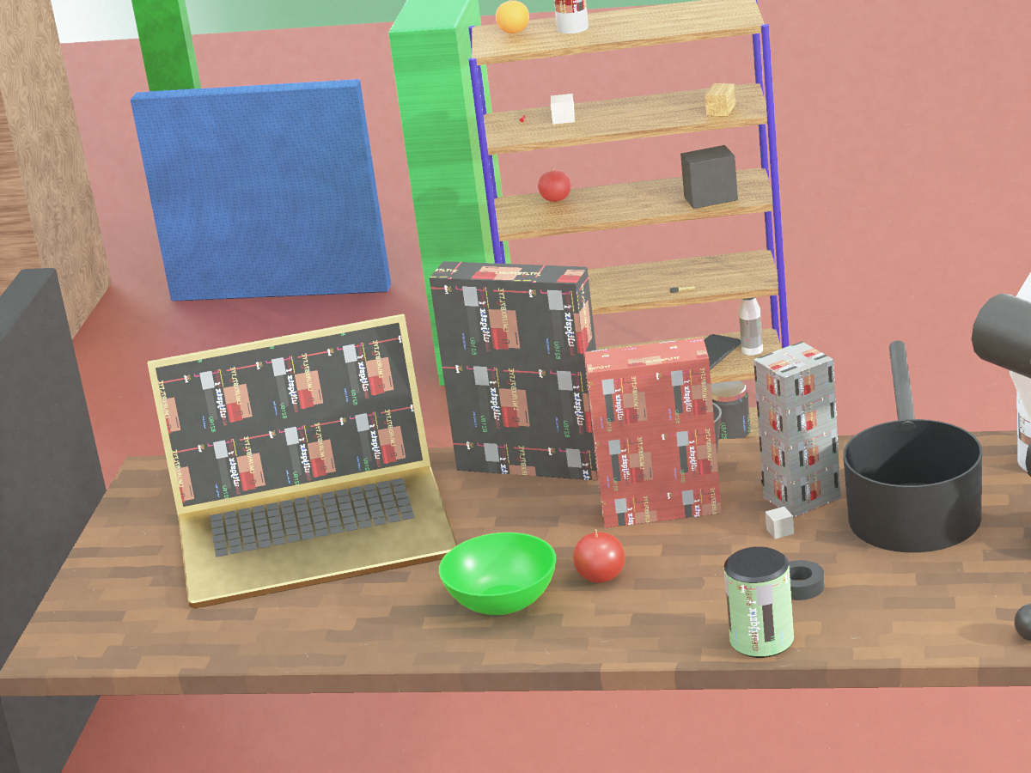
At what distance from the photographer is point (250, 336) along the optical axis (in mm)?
5351

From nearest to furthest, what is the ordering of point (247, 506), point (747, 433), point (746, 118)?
point (247, 506)
point (746, 118)
point (747, 433)

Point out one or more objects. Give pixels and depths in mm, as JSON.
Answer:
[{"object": "box", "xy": [516, 367], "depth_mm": 2944}]

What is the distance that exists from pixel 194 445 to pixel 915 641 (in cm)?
100.6

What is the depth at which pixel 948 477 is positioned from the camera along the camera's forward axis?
9.376 feet

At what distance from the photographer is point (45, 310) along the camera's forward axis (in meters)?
3.860

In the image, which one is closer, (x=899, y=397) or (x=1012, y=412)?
(x=899, y=397)

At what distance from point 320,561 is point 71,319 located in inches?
107.70

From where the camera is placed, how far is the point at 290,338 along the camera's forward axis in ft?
9.803

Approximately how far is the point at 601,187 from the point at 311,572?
1809 millimetres

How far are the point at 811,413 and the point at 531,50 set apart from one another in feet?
5.114

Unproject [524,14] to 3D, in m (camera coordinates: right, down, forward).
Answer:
(0.017, -0.705, 4.240)

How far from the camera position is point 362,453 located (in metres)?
3.034

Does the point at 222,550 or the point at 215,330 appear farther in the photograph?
the point at 215,330

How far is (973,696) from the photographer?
12.350 feet

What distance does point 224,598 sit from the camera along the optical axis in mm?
2816

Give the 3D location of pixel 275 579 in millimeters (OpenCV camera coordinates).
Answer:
(-304, 244, 2835)

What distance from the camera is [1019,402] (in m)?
2.855
